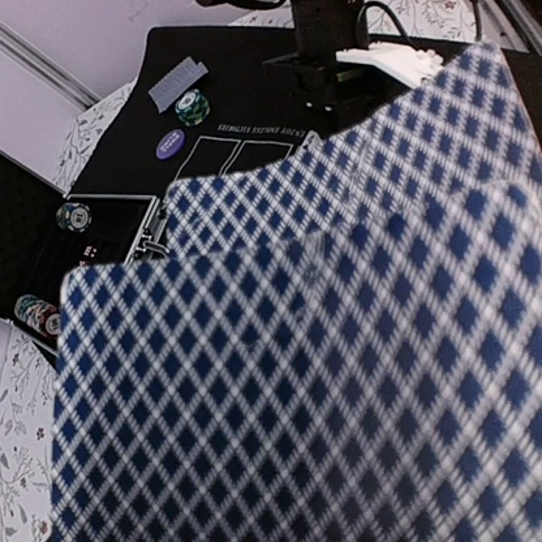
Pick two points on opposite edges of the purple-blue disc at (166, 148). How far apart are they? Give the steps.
True size: about 4.6 cm
Edge pixels: (157, 157), (182, 133)
Apparent size = sqrt((182 - 157)^2 + (157 - 133)^2) = 35 px
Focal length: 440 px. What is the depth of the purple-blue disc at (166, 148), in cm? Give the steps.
Depth = focal length * true size / apparent size = 440 * 4.6 / 35 = 57.8 cm
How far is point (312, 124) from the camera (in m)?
0.41
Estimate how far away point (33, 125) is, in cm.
74.4
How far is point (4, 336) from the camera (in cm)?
63.4
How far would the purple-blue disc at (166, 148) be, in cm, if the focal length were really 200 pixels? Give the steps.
Depth = focal length * true size / apparent size = 200 * 4.6 / 35 = 26.3 cm
